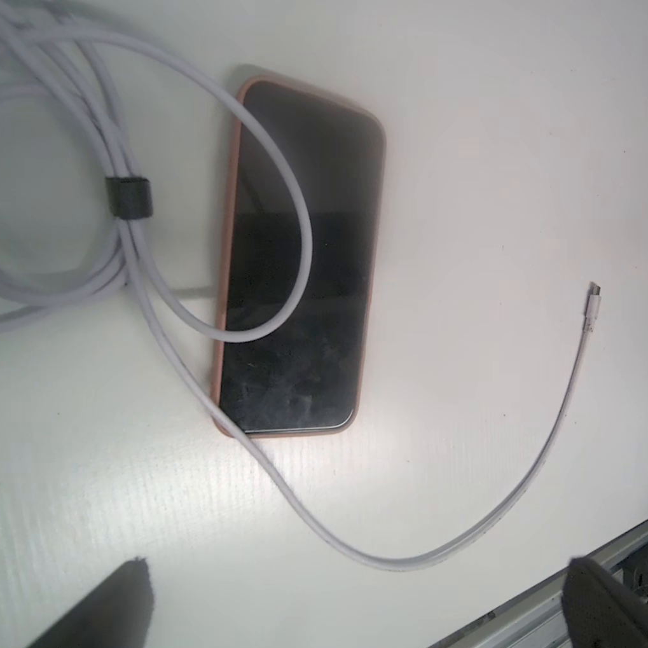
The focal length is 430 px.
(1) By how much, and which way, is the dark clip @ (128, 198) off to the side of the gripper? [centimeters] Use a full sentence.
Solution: The off-center distance of the dark clip @ (128, 198) from the gripper centerline is 8.5 centimetres left.
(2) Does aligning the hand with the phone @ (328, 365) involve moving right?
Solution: No
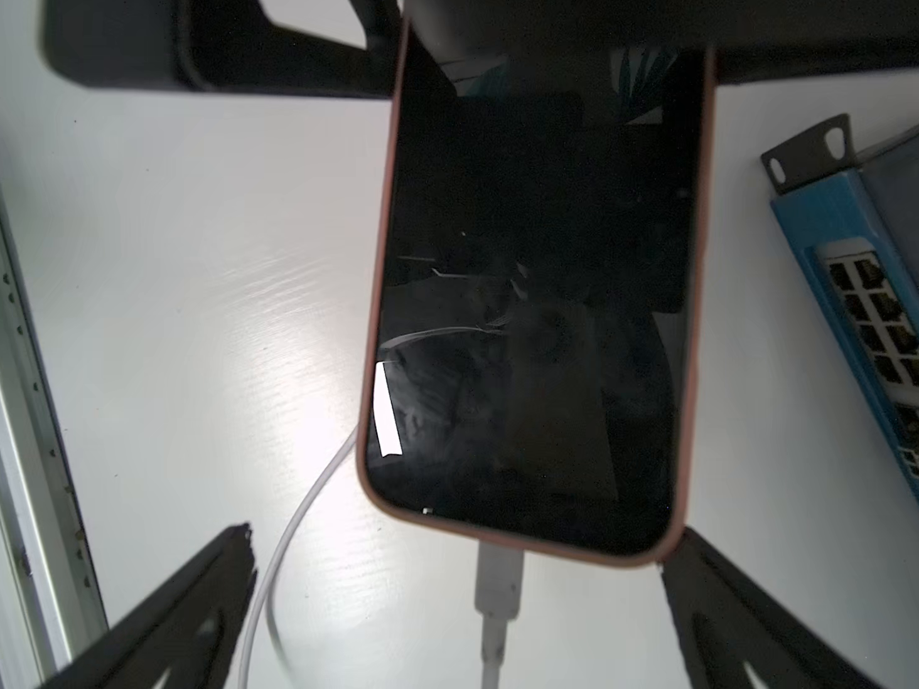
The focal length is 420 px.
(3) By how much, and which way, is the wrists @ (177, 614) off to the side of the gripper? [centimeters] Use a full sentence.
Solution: The off-center distance of the wrists @ (177, 614) from the gripper centerline is 4.8 centimetres left.
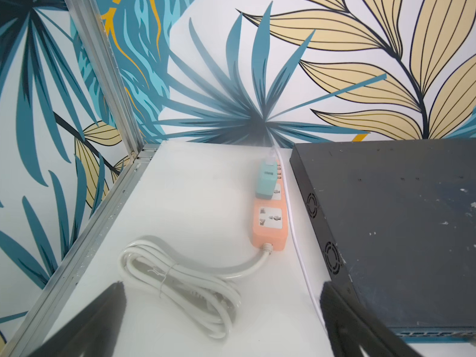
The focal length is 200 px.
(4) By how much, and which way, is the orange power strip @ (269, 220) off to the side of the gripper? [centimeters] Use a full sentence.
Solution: The off-center distance of the orange power strip @ (269, 220) from the gripper centerline is 6.9 centimetres right.
